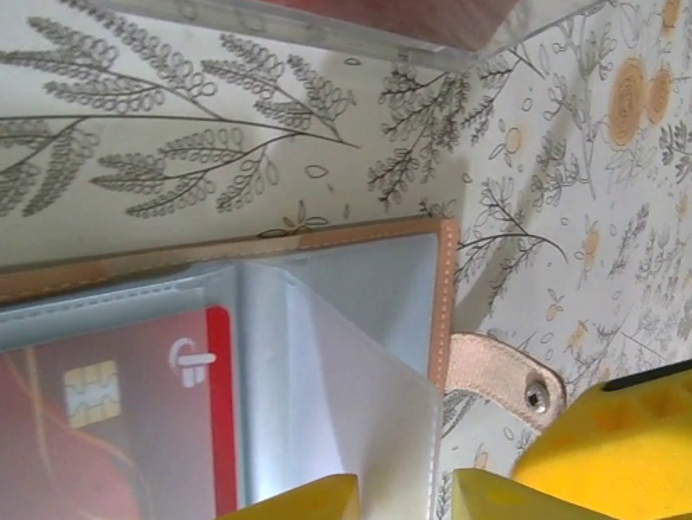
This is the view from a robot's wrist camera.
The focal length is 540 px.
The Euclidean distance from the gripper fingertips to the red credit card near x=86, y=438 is 2.2 inches.
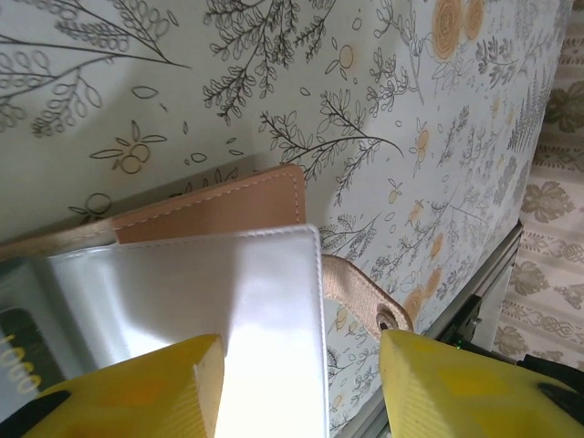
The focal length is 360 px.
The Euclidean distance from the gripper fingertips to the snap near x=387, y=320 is 1.5 inches.
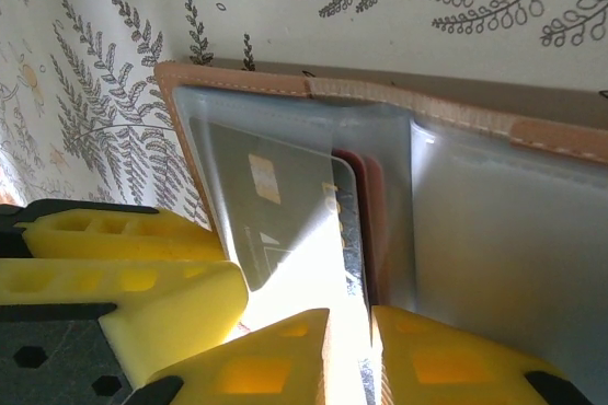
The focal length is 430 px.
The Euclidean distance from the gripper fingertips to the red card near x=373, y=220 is 1.0 inches.
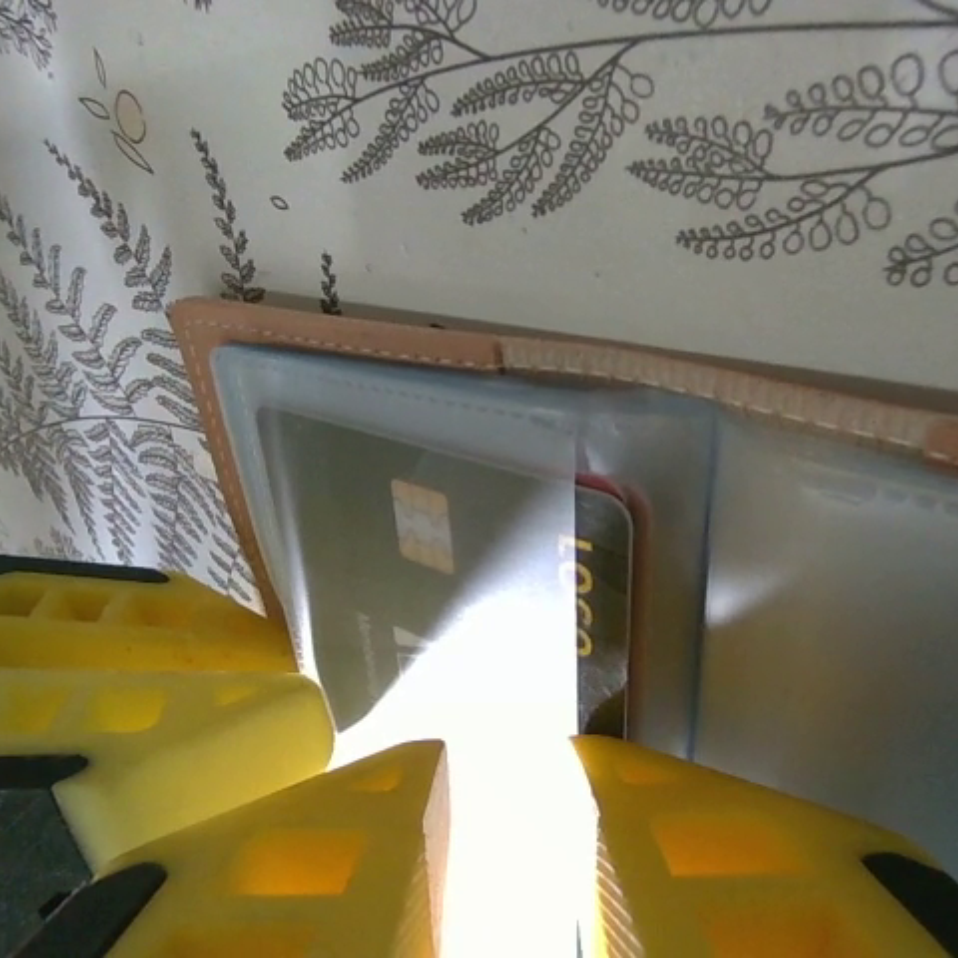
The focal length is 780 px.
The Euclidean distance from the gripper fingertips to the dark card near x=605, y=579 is 1.0 inches.
